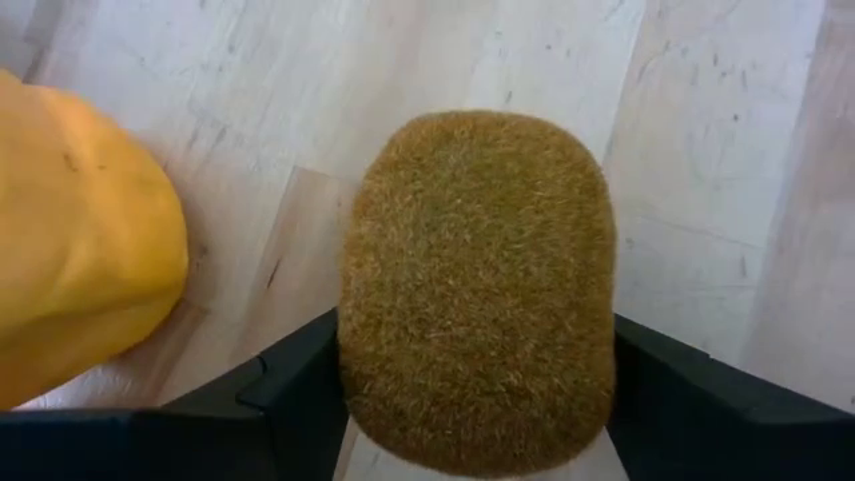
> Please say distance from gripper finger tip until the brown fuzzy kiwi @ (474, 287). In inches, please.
Distance is 1.4 inches.
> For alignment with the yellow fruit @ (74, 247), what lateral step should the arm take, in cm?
8.0 centimetres to the left, more or less.
